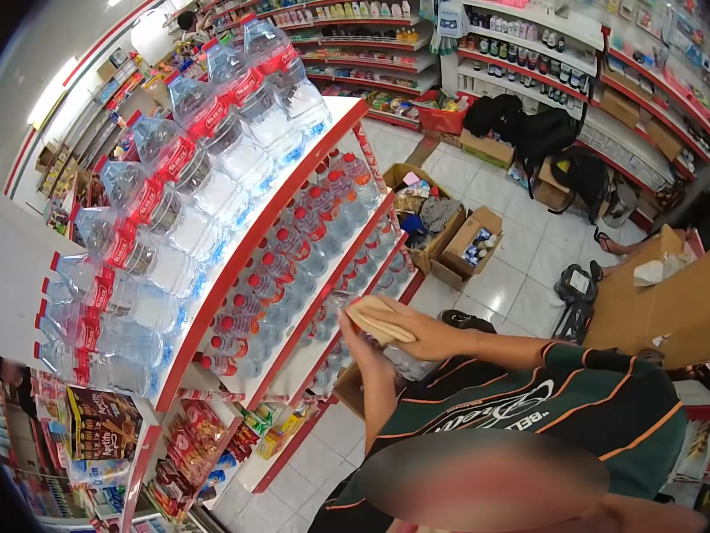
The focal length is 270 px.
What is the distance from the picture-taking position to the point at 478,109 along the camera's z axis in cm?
149.2

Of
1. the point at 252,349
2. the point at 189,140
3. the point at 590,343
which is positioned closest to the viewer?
the point at 189,140

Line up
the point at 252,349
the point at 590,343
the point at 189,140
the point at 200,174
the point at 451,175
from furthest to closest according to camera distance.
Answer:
the point at 451,175 → the point at 590,343 → the point at 252,349 → the point at 200,174 → the point at 189,140

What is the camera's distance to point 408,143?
207.0 centimetres

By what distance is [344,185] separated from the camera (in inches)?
29.21

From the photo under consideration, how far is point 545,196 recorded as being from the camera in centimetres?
148.9

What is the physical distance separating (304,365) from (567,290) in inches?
57.13

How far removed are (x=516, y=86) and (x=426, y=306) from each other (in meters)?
1.656

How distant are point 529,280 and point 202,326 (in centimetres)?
164.6

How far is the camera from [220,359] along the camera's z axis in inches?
27.45

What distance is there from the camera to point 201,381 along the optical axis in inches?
31.46

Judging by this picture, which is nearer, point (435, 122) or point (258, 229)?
point (258, 229)

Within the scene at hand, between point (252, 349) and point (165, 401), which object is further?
point (252, 349)

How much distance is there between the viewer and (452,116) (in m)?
1.640

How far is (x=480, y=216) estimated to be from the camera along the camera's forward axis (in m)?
1.311

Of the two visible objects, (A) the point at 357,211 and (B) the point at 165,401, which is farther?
(A) the point at 357,211

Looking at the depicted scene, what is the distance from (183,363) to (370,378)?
0.416 m

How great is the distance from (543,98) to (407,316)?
1.818 meters

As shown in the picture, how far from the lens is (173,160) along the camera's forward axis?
1.128ft

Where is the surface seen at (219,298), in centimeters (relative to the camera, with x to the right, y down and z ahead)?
(-28.4, 6.4, 51.8)

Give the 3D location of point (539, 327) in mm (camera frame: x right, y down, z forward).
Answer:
(1051, 351, 1282)

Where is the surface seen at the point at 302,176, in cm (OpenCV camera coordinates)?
(-11.7, -19.6, 56.9)

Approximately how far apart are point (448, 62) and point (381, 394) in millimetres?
2152
